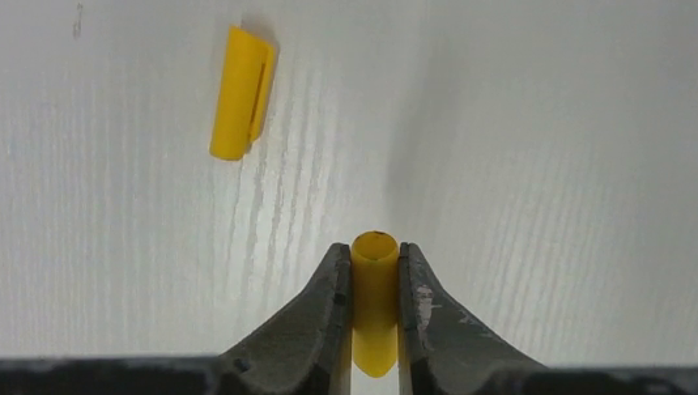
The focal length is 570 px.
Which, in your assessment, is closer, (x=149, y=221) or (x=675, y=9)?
(x=675, y=9)

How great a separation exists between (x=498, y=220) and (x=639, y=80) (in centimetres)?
6.3

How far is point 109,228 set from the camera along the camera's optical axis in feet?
0.673

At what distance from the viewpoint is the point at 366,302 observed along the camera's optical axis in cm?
13.0

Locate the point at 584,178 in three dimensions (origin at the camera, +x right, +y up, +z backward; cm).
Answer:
(7.8, 0.6, -18.1)

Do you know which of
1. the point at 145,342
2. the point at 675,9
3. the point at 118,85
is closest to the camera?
the point at 675,9

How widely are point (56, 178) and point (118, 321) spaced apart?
56mm

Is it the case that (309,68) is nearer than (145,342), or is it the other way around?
(309,68)

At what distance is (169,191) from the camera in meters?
0.199

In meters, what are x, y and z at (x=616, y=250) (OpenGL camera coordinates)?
(0.091, -0.018, -0.187)

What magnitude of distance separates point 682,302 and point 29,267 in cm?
23.4

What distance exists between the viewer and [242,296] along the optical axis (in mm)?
206

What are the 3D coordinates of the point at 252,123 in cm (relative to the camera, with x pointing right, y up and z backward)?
(-3.1, 2.4, -18.6)

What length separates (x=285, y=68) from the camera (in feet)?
0.601

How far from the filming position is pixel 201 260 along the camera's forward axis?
0.204 m

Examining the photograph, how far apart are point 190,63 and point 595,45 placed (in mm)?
130

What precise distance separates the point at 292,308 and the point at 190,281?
4.62 inches

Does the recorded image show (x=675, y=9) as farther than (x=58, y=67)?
No

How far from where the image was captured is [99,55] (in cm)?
18.9

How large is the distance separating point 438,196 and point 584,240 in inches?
2.05

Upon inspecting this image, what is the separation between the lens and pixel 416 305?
98mm

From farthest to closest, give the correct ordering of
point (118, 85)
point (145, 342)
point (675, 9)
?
point (145, 342) → point (118, 85) → point (675, 9)

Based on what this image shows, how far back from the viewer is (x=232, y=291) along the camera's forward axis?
0.677 feet
